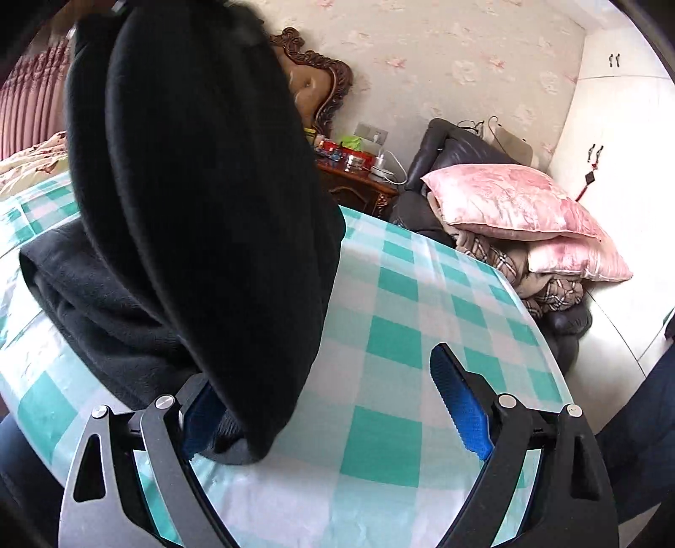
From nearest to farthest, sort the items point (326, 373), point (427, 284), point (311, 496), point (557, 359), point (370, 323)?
point (311, 496) < point (326, 373) < point (370, 323) < point (427, 284) < point (557, 359)

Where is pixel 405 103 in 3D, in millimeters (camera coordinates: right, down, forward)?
(369, -985, 1174)

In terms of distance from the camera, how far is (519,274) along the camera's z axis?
66.5 cm

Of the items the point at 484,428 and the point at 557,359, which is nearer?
the point at 484,428

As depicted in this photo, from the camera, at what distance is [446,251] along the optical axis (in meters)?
0.53

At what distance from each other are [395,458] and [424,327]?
15.9 centimetres

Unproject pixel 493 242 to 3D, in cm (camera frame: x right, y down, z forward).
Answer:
(47.3, -11.7, 69.3)

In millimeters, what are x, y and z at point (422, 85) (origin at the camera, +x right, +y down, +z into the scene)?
(462, -1081, 1094)

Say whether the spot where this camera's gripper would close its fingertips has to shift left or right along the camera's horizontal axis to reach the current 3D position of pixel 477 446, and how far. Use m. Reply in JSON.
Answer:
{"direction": "right", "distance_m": 0.043}

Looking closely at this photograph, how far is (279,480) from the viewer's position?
11.3 cm

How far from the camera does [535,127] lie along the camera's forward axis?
1028 mm

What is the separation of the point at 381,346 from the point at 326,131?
1395mm

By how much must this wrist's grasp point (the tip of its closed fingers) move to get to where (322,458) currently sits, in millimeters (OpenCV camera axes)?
(-11, 73, 3)

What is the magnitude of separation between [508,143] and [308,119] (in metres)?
1.07

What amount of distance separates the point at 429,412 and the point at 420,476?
5.7 centimetres

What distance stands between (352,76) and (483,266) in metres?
1.27

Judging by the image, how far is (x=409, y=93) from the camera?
1138 millimetres

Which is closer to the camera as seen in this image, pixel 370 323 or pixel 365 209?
pixel 370 323

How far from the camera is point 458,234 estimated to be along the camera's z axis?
0.66 meters

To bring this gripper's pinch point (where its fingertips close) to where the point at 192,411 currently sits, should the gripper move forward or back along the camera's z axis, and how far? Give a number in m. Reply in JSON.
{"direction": "back", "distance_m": 0.062}

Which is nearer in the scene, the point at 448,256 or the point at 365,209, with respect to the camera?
the point at 448,256

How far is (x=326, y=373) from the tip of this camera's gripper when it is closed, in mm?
71

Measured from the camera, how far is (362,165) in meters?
1.15

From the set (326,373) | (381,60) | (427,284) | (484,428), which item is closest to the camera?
(484,428)

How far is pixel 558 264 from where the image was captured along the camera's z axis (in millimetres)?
601

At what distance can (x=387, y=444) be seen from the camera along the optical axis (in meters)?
0.15

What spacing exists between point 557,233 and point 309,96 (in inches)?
52.37
